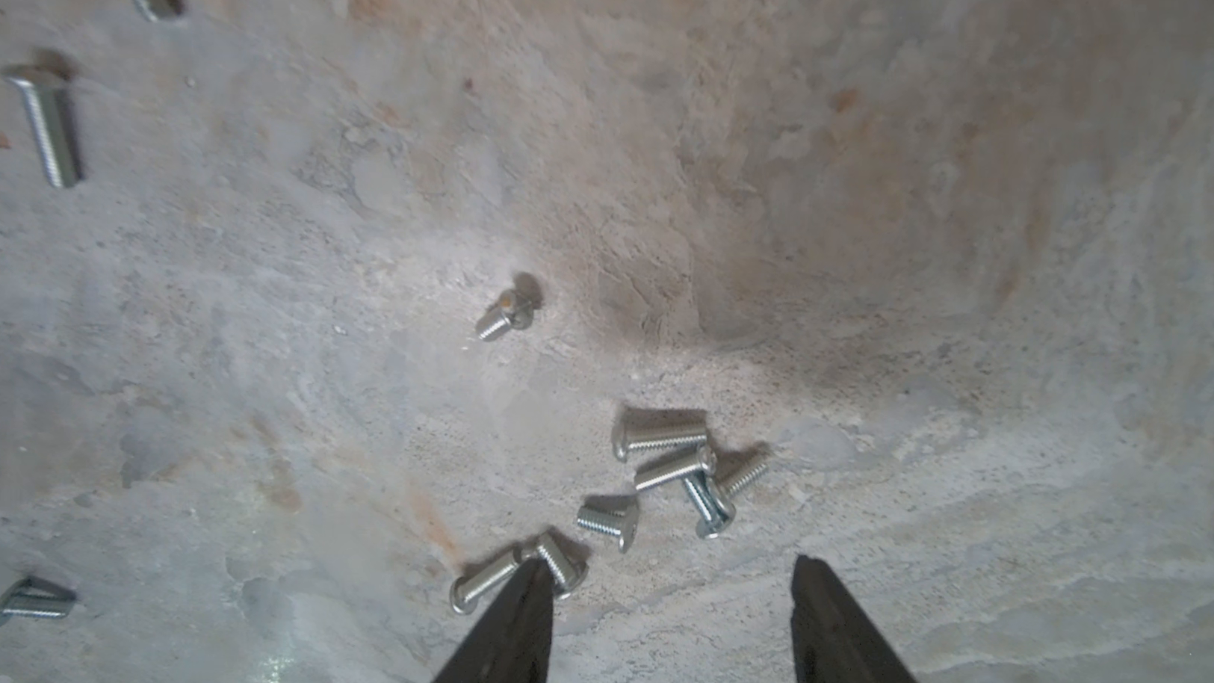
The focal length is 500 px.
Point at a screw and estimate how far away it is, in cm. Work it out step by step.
Location: (471, 586)
Edges: (452, 607), (516, 545)
Size in pixels = √((516 − 452)² + (607 − 545)²) = 89 px
Real size ≈ 2.5 cm
Distance from the camera = focal length × real size ÷ size in pixels = 500 × 2.5 ÷ 89 = 14.0 cm
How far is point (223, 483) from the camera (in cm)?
14.2
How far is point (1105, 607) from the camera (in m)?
0.151
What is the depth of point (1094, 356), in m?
0.120
